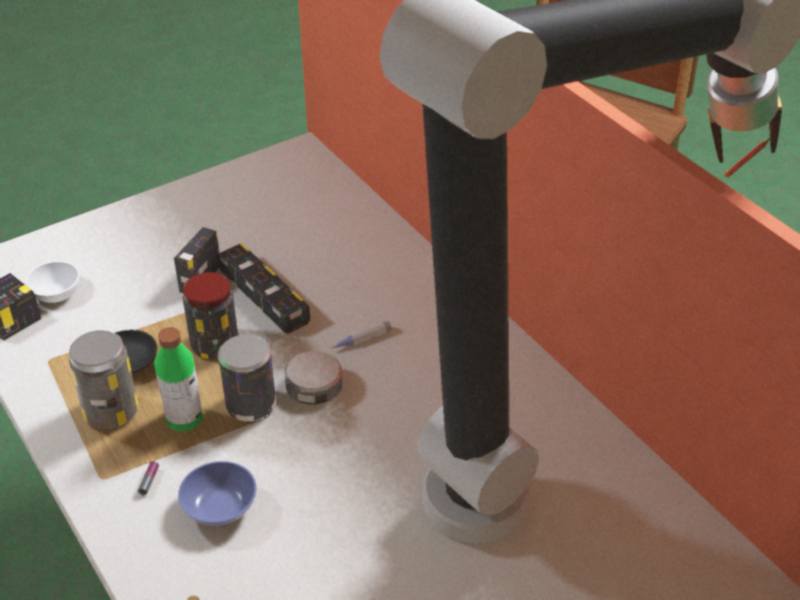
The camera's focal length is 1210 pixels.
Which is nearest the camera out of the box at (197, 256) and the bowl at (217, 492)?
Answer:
The bowl
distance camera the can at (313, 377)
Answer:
5.8 feet
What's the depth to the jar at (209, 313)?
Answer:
5.8 feet
